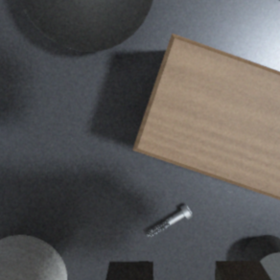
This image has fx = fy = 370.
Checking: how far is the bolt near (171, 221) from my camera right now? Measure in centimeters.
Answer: approx. 19.1cm
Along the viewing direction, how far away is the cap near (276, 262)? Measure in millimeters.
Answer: approx. 174mm
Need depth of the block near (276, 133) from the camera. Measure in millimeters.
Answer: approx. 126mm
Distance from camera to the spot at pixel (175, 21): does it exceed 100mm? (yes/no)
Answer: yes
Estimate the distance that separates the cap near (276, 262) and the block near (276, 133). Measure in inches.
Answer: approx. 3.2in
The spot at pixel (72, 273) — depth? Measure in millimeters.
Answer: approx. 204mm
